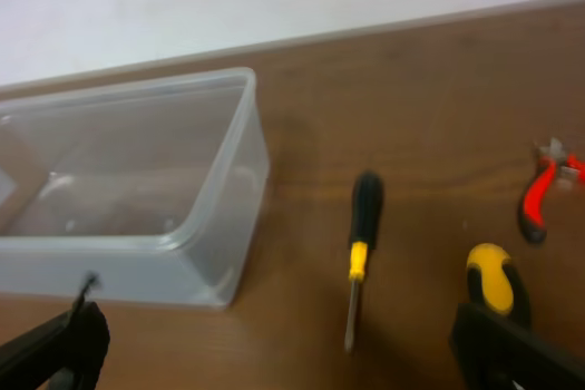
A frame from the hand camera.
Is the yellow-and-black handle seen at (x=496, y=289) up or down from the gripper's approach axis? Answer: It's down in the gripper's frame.
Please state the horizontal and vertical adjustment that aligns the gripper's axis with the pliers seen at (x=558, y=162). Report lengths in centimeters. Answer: Move 22.4 cm to the right and 2.1 cm down.
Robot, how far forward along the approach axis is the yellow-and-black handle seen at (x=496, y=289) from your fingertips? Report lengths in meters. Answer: Approximately 0.093 m.
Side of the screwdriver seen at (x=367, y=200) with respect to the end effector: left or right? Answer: My answer: right.
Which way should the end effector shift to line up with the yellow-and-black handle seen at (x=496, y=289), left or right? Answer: Should be right.
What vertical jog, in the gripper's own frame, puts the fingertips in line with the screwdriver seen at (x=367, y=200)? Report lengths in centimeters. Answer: Go 5.2 cm down.
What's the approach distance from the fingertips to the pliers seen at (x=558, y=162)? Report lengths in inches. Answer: Roughly 8.0 in ahead of the tips.
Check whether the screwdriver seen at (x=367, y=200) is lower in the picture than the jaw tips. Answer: No.
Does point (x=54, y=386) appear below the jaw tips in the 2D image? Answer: Yes.
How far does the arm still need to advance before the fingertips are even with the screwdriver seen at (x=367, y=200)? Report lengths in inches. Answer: Estimated 7.7 in.
